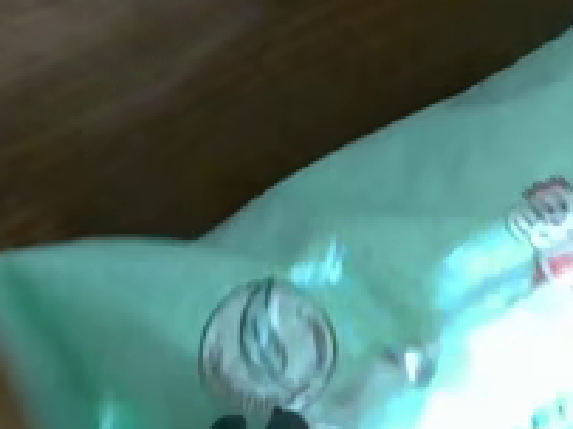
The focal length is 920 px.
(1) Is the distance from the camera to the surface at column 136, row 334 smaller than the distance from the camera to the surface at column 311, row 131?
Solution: Yes
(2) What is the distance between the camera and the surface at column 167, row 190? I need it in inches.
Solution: 4.8 in
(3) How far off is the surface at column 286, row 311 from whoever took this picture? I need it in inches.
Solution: 4.1 in
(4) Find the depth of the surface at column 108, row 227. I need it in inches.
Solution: 4.7 in
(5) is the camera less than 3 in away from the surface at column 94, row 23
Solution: No
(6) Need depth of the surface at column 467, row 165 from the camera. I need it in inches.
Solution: 4.8 in
